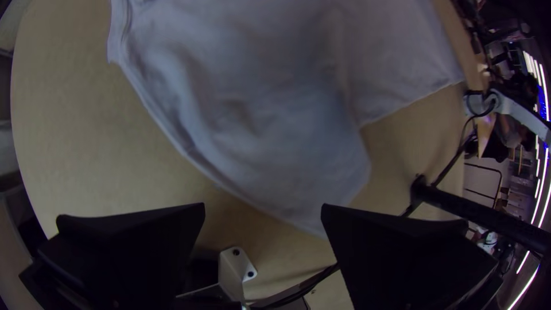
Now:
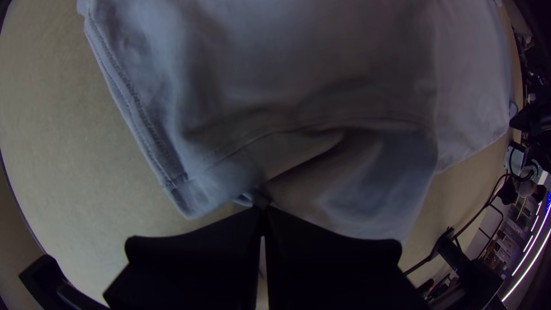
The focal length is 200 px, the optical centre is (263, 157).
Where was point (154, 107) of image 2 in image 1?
[172, 110]
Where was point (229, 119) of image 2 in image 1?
[214, 110]
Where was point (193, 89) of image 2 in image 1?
[193, 97]
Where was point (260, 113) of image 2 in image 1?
[229, 104]
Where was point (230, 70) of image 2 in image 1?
[210, 85]
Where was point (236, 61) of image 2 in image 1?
[213, 80]
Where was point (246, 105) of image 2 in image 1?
[222, 101]
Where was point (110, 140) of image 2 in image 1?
[141, 138]
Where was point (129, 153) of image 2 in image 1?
[155, 143]
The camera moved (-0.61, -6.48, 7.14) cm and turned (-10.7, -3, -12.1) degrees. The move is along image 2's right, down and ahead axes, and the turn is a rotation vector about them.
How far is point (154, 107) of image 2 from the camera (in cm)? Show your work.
Match in image 1: (172, 110)
Lens distortion: too large to triangulate
Estimated depth ≈ 8.8 cm
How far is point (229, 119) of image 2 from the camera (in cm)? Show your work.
Match in image 1: (214, 110)
Lens distortion: small
Without the rotation = (214, 110) rotated by (10.7, 3, 12.1) degrees = (238, 60)
Shift in y = 60 − 119 = -59 px
Pixels from centre = 60 − 157 = -97 px
Depth = (focal length × move down − pixels from centre × move ahead) ÷ shift = (200 × (-6.48) − (-97) × 7.14) ÷ (-59) = (-1296 − (-692.58)) ÷ (-59) = -603.42 ÷ (-59) = 10.2 cm
